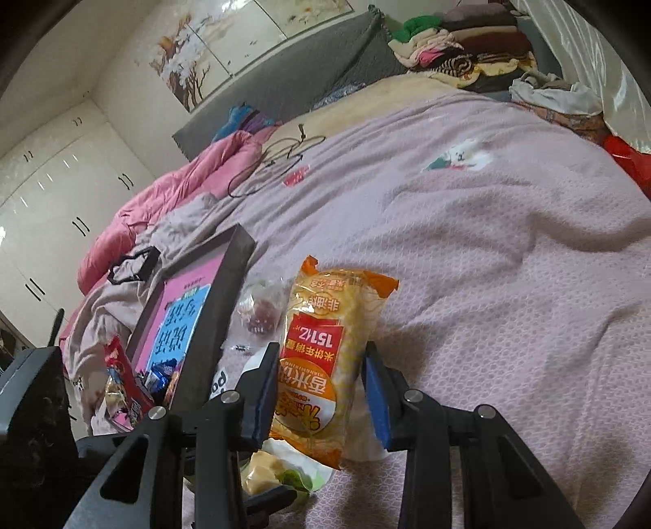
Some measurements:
1. Find the distance between point (x=419, y=109) and the camera.
A: 39.6 cm B: 84.9 cm
A
2. is point (x=166, y=378) closer than 31 cm to the camera
A: Yes B: No
A
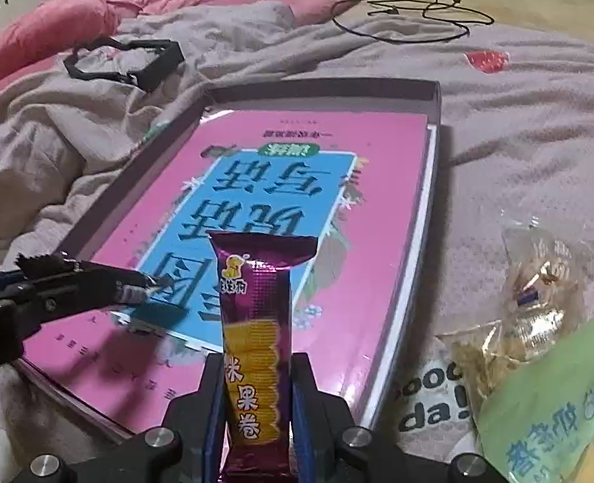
3. Find the distance between point (x=218, y=154) and the camera.
A: 31.0 cm B: 14.5 cm
A
4. is point (x=292, y=248) closer than 7 cm to the camera
A: Yes B: No
B
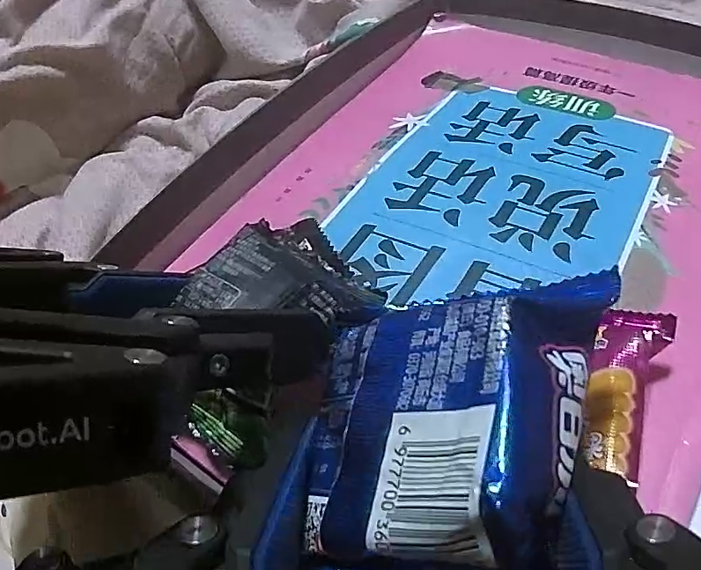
5. Find the distance between point (x=42, y=26) and the camera.
A: 5.1 cm B: 30.0 cm C: 16.6 cm D: 9.2 cm
B
6. is point (x=40, y=210) closer than 20 cm to the camera
A: Yes B: No
B
